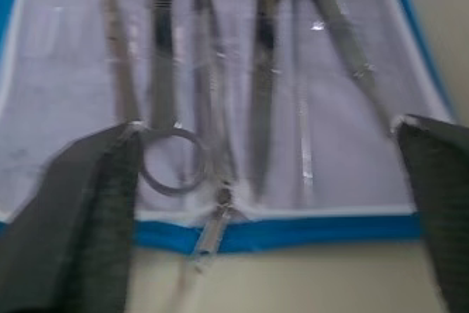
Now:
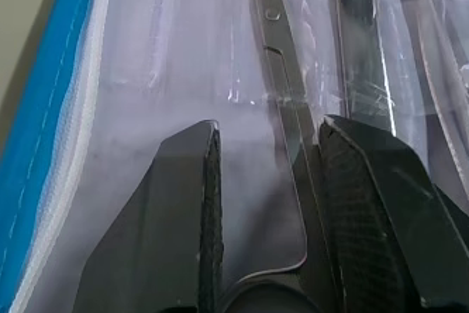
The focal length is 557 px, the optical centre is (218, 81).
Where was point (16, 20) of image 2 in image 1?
out of view
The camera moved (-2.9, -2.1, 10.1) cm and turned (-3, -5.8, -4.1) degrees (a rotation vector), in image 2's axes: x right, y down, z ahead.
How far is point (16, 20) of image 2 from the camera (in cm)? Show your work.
In image 1: out of view, so can't triangulate
Estimated depth ≈ 14.0 cm
